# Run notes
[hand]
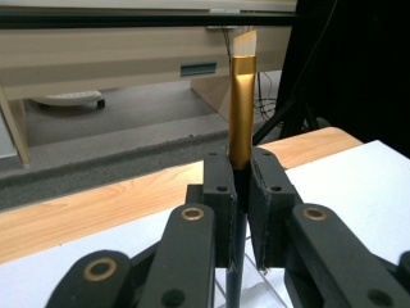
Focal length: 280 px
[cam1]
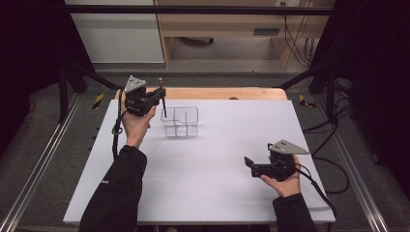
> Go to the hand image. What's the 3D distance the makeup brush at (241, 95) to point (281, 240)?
roughly 0.05m
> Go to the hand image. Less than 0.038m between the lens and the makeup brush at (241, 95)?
No
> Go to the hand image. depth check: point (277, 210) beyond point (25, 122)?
No
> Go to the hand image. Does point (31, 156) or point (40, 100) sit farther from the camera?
It's point (40, 100).
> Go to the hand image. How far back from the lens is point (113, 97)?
Somewhere near 1.90m.
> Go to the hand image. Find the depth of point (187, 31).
Its depth is about 1.33m.
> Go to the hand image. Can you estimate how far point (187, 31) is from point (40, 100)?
It's about 0.94m.
